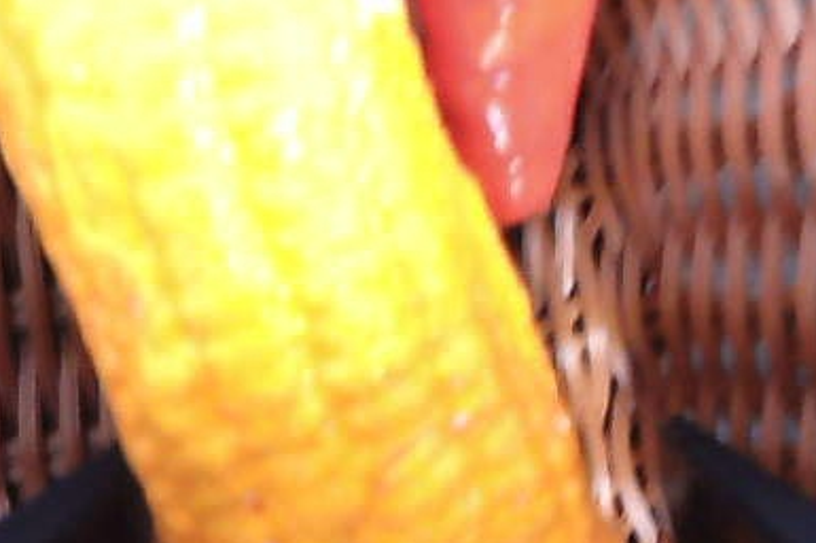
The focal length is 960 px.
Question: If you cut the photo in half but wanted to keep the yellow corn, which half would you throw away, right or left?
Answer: right

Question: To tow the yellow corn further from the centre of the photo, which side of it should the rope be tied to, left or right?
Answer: left

